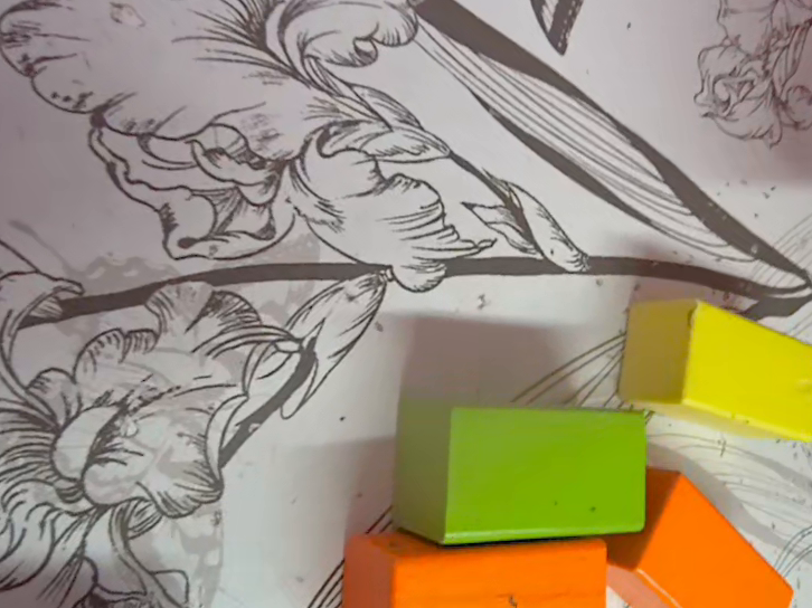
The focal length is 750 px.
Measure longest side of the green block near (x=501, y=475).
Somewhere around 0.066 m.

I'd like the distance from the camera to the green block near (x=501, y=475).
0.181 m.

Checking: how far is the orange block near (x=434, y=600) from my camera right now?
0.168 m from the camera.

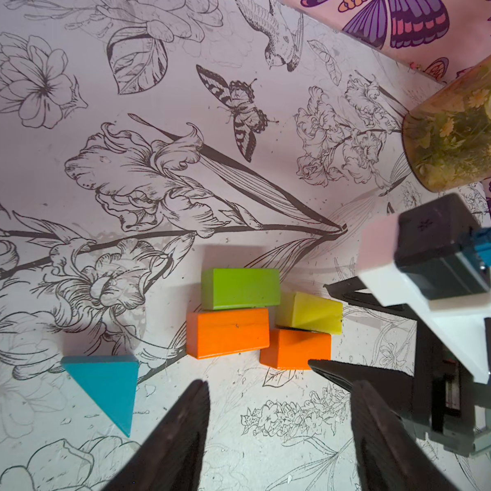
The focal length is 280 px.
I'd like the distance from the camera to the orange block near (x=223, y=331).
0.208 m.

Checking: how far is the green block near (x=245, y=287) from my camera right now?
0.224 m from the camera.

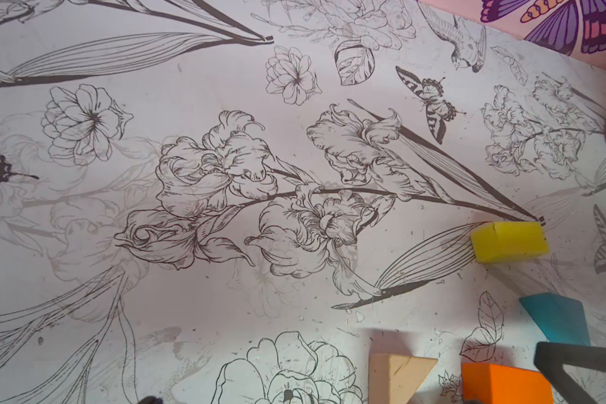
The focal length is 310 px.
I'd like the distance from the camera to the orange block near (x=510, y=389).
0.231 m.

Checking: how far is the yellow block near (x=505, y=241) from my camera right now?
0.277 m from the camera.

